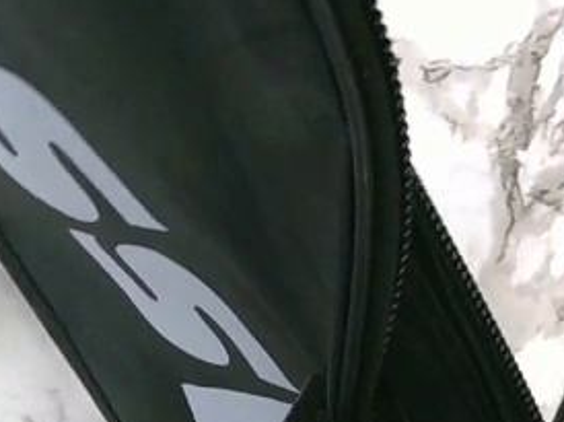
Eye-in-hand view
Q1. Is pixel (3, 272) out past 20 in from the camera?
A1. nope

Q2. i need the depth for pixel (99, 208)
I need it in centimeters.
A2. 19.8 cm

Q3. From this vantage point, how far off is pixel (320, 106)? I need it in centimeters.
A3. 11.3 cm

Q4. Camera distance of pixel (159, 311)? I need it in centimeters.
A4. 20.3 cm

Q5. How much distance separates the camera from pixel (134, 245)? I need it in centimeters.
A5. 19.5 cm

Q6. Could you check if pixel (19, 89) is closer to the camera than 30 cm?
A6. yep

